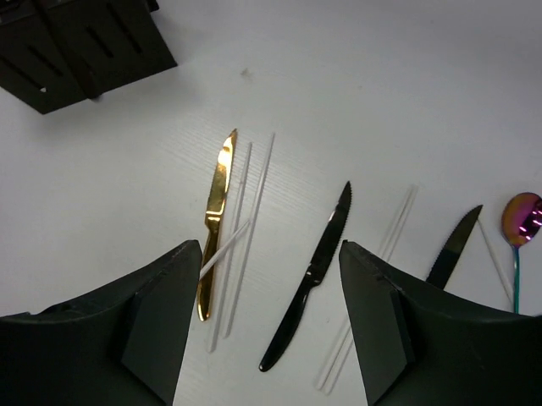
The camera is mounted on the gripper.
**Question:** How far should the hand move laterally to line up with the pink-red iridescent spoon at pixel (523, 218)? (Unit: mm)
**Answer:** 251 millimeters right.

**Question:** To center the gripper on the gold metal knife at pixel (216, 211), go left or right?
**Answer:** Left.

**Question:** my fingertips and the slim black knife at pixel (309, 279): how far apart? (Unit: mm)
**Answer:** Around 208 millimeters.

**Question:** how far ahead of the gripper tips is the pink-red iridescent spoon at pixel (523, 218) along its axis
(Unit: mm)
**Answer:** Around 120 millimeters.

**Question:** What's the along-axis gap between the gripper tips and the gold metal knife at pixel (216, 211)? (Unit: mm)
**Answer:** Around 153 millimeters.

